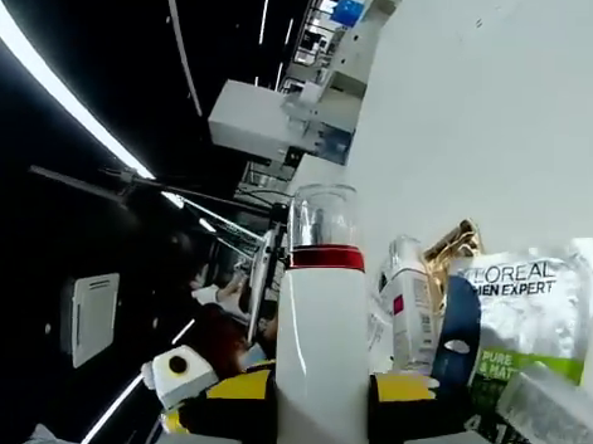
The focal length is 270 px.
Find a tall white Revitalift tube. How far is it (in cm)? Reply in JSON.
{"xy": [322, 361], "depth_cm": 9.2}
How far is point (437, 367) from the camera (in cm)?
17.3
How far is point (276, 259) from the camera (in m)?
0.63
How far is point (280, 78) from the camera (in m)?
4.81
